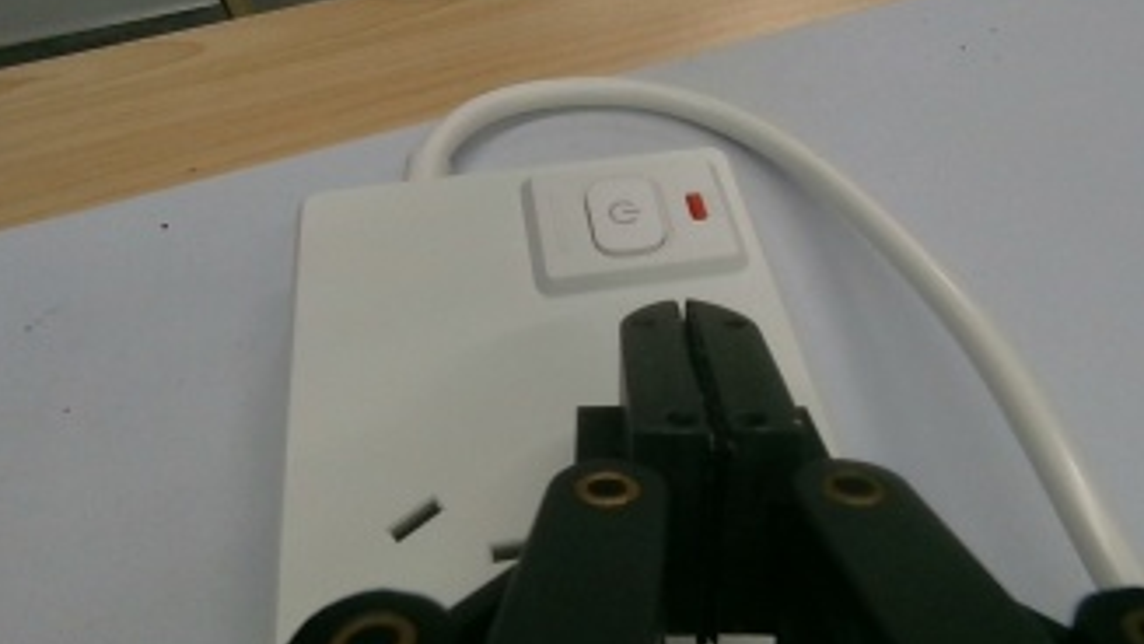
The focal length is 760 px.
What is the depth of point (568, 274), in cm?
13.4
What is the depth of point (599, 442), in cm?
8.7
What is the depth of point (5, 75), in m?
0.237
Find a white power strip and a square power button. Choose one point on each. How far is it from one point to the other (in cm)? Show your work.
White power strip: pixel (474, 278), depth: about 13.7 cm
Square power button: pixel (631, 218), depth: about 14.2 cm
Difference across the image: about 3.1 cm
Depth difference = 14.2 - 13.7 = 0.5 cm
Total distance = sqrt(difference across the image^2 + depth difference^2) = sqrt(3.1^2 + 0.5^2) = 3.1 cm
